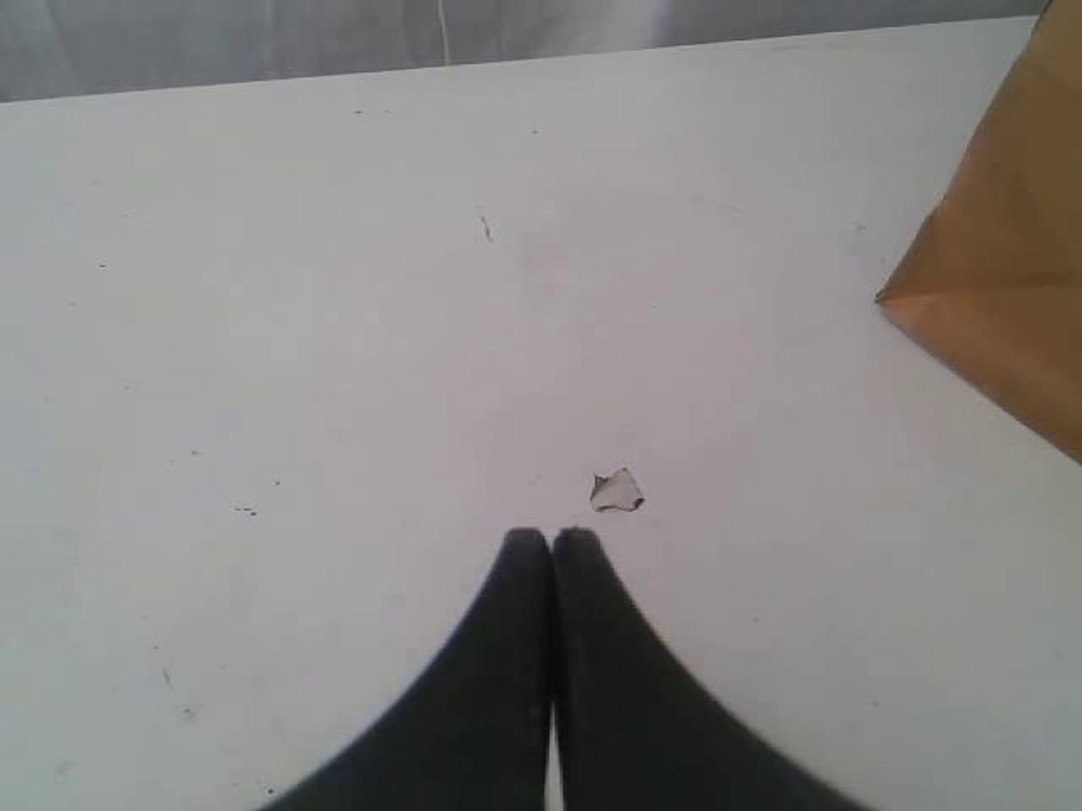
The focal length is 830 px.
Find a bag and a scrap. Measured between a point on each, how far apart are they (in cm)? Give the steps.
Bag: at (1006, 288), depth ≈ 34.1 cm
Scrap: at (617, 490), depth ≈ 32.0 cm
Difference in the image plane ≈ 17.8 cm
Depth difference = 34.1 - 32.0 = 2.1 cm
Straight-line distance = √(difference in the image plane² + depth difference²) = √(17.8² + 2.1²) = 17.9 cm
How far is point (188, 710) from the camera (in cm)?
25.4
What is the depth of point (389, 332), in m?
0.401
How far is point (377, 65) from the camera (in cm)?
72.0
